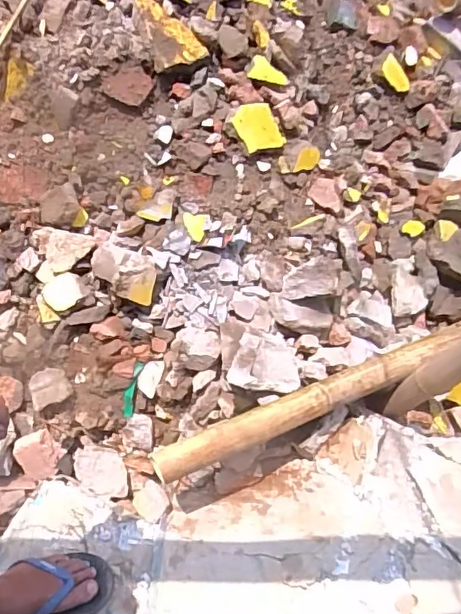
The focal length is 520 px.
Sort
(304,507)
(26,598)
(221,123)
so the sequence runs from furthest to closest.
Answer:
(221,123)
(304,507)
(26,598)

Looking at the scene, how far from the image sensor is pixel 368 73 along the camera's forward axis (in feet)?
4.199

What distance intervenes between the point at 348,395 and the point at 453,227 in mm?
502

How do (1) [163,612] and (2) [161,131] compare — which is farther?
(2) [161,131]

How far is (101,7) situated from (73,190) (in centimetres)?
38.8

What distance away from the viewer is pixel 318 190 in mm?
1197

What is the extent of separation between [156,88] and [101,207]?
27.7 cm

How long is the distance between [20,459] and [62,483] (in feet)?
0.325

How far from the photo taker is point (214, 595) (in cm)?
90.0

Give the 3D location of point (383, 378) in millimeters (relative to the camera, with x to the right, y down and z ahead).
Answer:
(284, 140, 1042)

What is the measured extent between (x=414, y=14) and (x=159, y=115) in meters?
0.787

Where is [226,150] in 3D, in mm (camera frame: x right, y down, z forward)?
(-16, -337, 1147)

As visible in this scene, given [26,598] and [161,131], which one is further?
[161,131]

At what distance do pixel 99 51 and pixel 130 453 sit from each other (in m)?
0.858

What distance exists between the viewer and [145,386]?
1066 mm

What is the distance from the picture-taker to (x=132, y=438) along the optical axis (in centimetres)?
109.1

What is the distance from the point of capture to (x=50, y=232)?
1.053 meters

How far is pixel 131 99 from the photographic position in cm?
112.2

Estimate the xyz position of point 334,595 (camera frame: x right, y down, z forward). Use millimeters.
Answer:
(170, 491, 904)

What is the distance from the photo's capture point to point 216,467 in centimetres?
112.2

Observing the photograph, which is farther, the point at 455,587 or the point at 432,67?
the point at 432,67

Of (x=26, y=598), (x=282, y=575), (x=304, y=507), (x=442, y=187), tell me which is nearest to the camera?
(x=26, y=598)

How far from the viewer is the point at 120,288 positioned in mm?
1013
